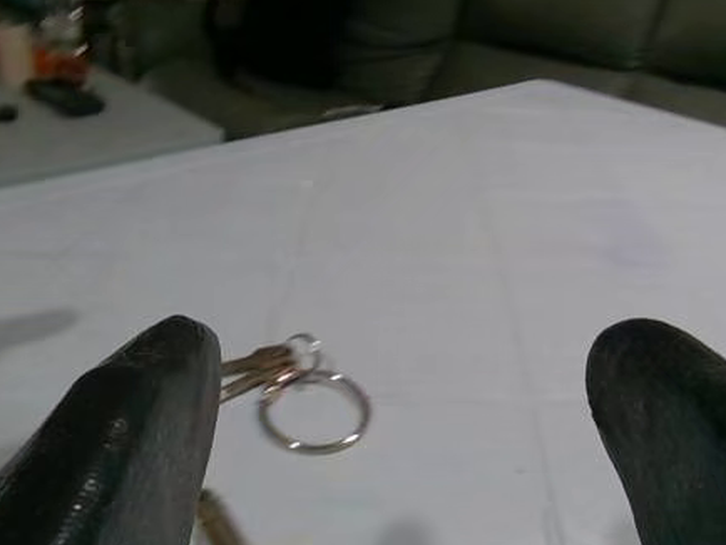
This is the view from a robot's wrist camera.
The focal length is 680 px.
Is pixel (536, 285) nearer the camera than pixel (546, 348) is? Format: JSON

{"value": false}

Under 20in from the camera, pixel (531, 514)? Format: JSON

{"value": true}

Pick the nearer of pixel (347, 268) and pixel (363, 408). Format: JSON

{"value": "pixel (363, 408)"}

